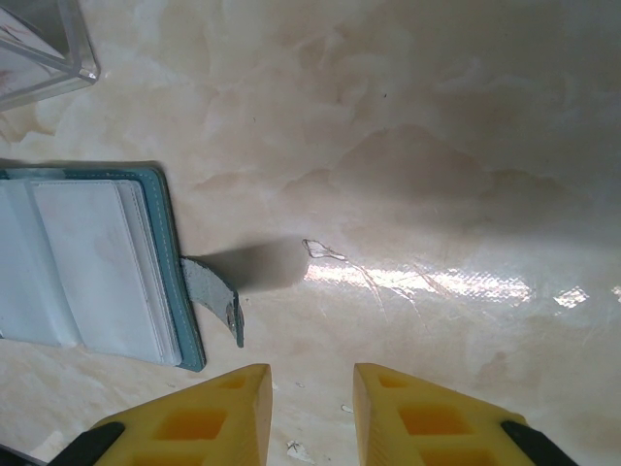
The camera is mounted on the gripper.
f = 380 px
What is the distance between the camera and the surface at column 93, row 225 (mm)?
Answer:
Looks like 174 mm.
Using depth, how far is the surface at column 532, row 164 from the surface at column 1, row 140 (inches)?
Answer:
About 9.3 in.
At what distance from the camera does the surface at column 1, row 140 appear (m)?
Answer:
0.191 m from the camera.
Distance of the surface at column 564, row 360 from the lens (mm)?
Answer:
It's roughly 125 mm from the lens.
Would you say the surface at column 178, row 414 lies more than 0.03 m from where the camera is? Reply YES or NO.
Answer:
YES
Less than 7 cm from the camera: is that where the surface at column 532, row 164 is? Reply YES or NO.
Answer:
NO
